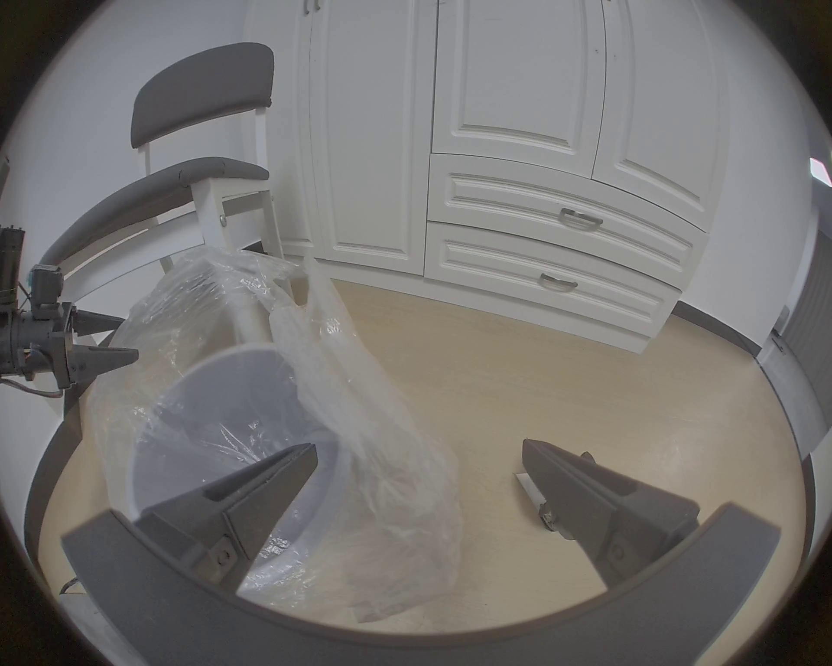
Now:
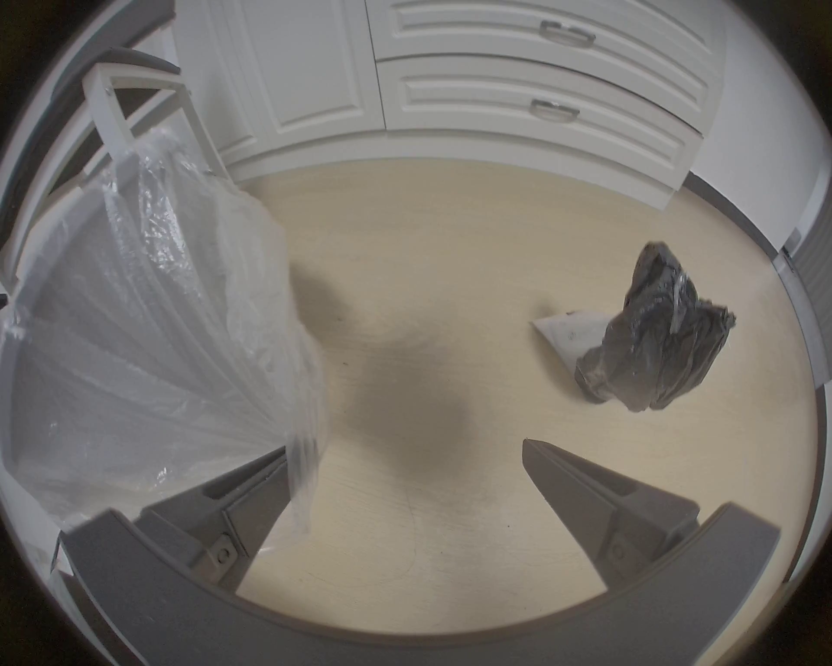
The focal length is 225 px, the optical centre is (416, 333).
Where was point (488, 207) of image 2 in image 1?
[496, 369]
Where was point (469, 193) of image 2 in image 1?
[482, 352]
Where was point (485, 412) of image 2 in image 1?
[477, 533]
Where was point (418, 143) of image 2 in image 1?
[448, 292]
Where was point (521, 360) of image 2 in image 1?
[504, 501]
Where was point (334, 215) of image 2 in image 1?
[377, 352]
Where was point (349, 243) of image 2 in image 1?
[389, 386]
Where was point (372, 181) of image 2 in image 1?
[408, 322]
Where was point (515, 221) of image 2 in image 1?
[515, 384]
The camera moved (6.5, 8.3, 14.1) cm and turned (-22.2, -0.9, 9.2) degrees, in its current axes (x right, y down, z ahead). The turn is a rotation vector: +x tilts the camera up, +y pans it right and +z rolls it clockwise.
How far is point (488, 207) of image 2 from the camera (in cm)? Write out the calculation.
In image 1: (496, 369)
Lens distortion: too large to triangulate
Depth ≈ 37.2 cm
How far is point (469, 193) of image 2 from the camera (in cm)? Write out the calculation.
In image 1: (482, 352)
Lens distortion: too large to triangulate
Depth ≈ 40.2 cm
